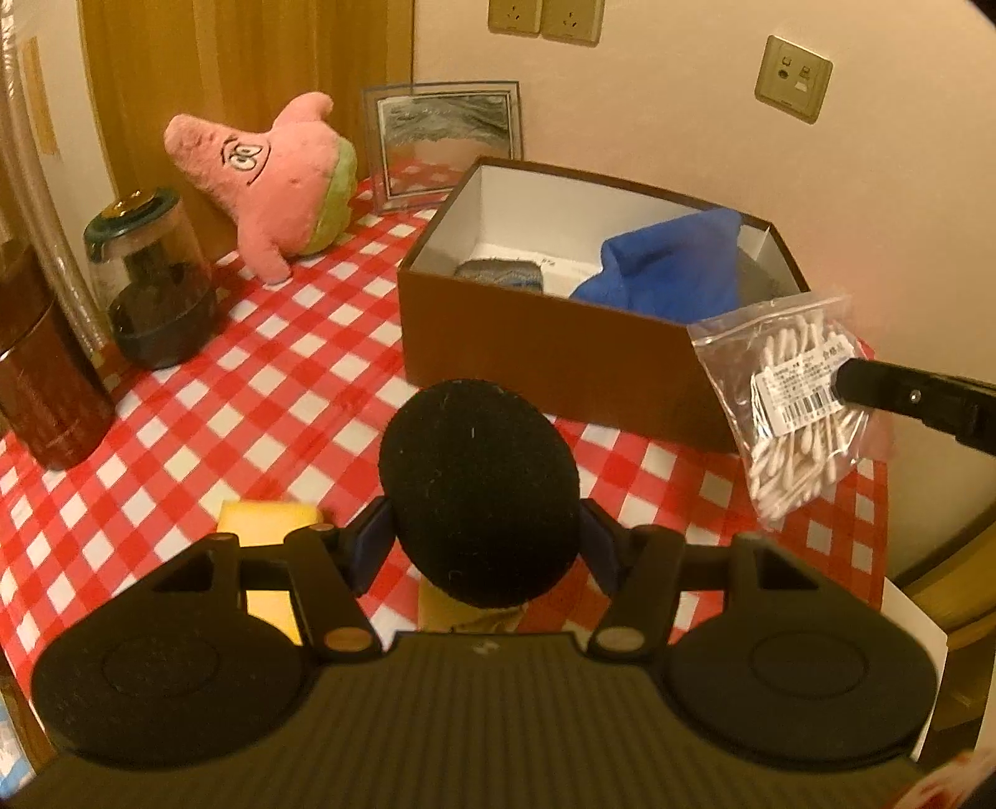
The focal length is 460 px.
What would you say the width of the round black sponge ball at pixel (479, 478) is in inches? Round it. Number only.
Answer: 2
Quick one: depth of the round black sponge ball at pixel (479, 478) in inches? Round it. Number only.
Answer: 5
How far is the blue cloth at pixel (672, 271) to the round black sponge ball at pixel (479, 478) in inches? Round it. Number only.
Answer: 15
